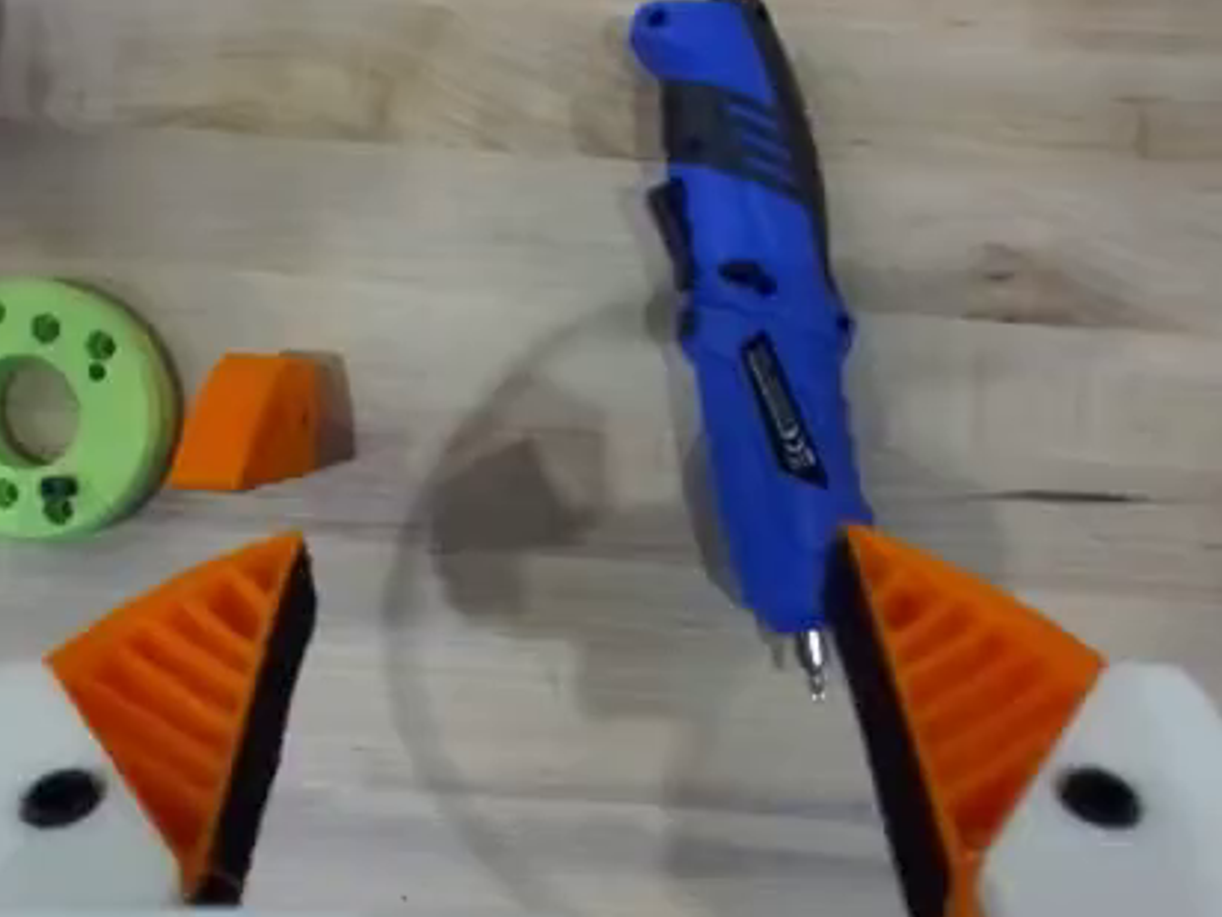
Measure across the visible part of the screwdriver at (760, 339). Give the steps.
Physical size ~ 5.5 cm
Opposite edges: (683, 351), (853, 326)
Size in pixels = sqrt((853 - 683)**2 + (351 - 326)**2) = 172 px
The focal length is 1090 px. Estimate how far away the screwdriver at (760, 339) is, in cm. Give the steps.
Distance from the camera = focal length * physical size / size in pixels = 1090 * 5.5 / 172 = 34.9 cm
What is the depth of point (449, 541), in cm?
38.4
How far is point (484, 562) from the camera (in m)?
0.38
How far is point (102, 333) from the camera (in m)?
0.36
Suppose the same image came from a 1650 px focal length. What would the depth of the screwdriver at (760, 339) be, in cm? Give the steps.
Distance from the camera = focal length * physical size / size in pixels = 1650 * 5.5 / 172 = 52.8 cm
